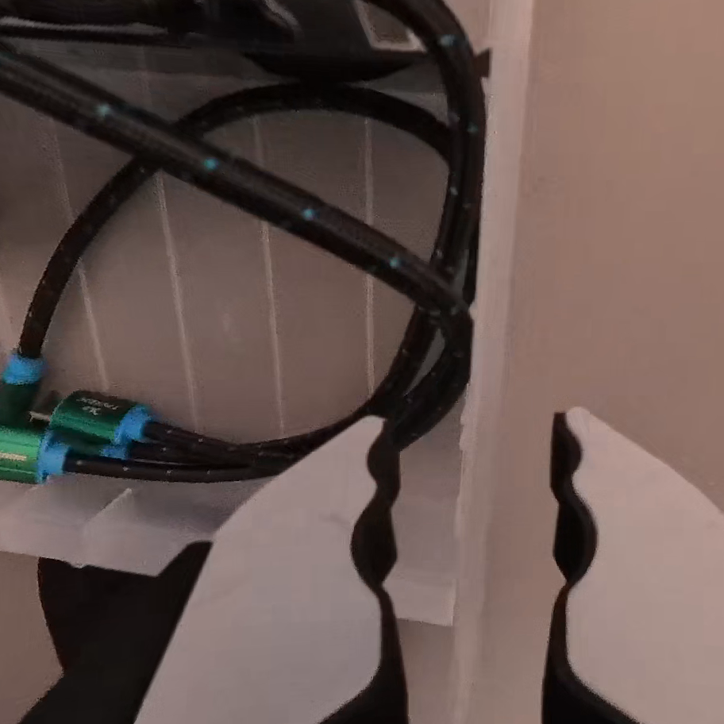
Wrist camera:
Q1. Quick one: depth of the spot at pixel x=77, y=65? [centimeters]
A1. 22.1 cm

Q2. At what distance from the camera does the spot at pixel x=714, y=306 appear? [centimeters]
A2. 18.3 cm

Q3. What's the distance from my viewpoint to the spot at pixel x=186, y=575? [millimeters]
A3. 90 mm

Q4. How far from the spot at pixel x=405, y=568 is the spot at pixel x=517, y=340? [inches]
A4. 3.3 in

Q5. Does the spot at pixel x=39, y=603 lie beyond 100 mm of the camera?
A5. yes

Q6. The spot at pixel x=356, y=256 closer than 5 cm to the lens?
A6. no

